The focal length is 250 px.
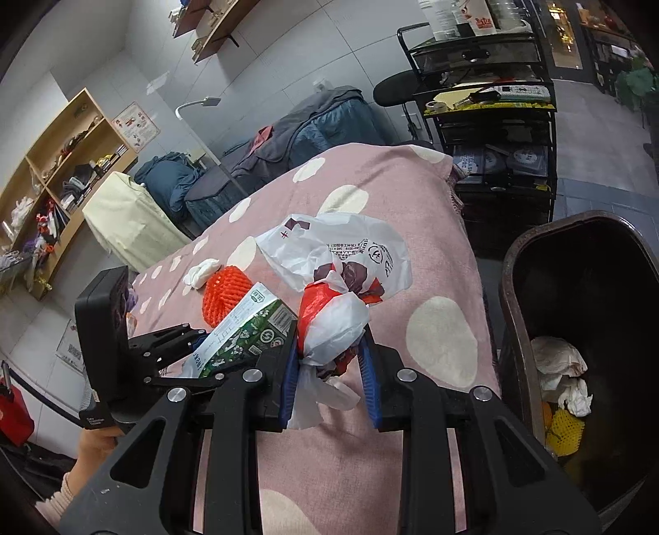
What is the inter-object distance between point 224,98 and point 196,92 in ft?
1.432

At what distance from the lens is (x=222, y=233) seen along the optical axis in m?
0.526

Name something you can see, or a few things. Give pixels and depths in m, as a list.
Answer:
- knotted plastic bag (334,321): 0.103 m
- dark trash bin (515,329): 0.163 m

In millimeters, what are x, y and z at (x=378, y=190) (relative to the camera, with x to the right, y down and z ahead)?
(54, -87, 276)

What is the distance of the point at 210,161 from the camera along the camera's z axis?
2.598 m

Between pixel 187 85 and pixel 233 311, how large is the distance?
2.598 metres

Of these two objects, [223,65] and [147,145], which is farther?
[147,145]

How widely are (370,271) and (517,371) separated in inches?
6.03

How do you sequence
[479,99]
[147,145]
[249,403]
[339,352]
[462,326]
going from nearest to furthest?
[249,403]
[339,352]
[462,326]
[479,99]
[147,145]

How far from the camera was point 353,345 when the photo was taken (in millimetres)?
105

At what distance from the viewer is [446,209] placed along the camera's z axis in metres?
0.250

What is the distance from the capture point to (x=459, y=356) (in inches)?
5.87

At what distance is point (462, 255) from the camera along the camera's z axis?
21.9 centimetres

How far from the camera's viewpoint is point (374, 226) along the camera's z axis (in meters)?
0.142

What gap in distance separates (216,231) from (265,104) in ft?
4.695

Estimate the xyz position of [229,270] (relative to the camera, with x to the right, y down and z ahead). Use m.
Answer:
(-0.139, 0.005, 0.328)

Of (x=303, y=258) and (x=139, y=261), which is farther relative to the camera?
(x=139, y=261)

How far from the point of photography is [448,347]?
0.150 meters
